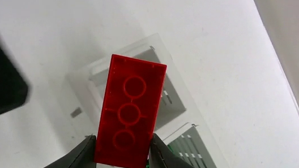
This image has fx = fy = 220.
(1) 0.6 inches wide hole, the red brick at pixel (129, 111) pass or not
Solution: no
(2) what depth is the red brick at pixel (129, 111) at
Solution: 4.9 inches
